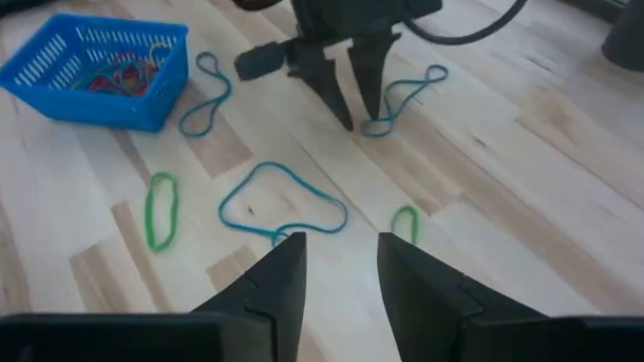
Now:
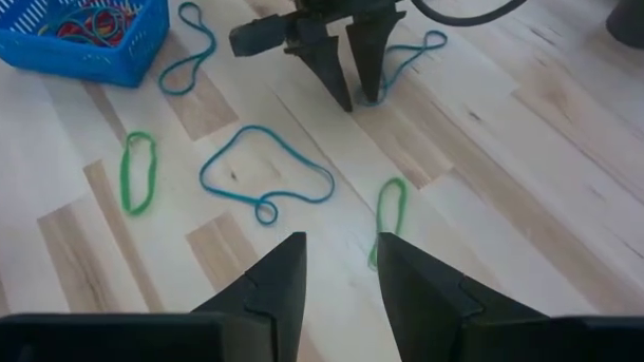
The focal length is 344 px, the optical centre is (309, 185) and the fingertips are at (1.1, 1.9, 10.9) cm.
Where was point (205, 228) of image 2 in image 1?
[225, 261]
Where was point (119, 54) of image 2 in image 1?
[144, 102]
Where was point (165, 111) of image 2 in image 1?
[185, 152]
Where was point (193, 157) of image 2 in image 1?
[212, 194]
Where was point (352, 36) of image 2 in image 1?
[353, 61]
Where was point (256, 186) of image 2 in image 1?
[273, 219]
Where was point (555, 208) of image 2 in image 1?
[566, 226]
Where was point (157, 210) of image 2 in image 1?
[180, 246]
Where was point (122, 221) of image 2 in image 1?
[147, 258]
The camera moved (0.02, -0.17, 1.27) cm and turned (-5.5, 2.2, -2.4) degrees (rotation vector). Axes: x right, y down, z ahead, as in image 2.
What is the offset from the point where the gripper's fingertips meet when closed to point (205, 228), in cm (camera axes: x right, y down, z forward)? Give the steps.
Match in image 1: (225, 261)
Lens distortion: small
Corrected for the turn = (225, 261) rotated by (5.5, -2.2, 2.4) degrees = (210, 224)
Disparity in x = 210 - 205 = 5 px, too small to triangulate
Depth by eye ~ 26.4 cm
Right of the camera = (x - centre x) * depth / focal length = (205 - 309) * 26.4 / 344 = -8.0 cm
Down from the camera = (y - centre y) * depth / focal length = (228 - 185) * 26.4 / 344 = 3.3 cm
Offset = (right, down, depth) - fingertips = (-8.0, 3.3, 26.4) - (1.1, 1.9, 10.9) = (-9.1, 1.4, 15.5) cm
Between the fingers? no
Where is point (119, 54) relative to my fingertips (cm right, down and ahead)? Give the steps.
Match in image 1: (144, 102)
Lens distortion: small
Corrected for the turn = (144, 102) rotated by (5.5, -2.2, 2.4) degrees = (127, 57)
Disparity in x = 127 - 119 = 8 px, too small to triangulate
Depth by eye ~ 27.4 cm
Right of the camera ~ -15.3 cm
Down from the camera ~ -10.6 cm
Offset = (right, down, depth) - fingertips = (-15.3, -10.6, 27.4) - (1.1, 1.9, 10.9) = (-16.4, -12.5, 16.5) cm
Between the fingers? no
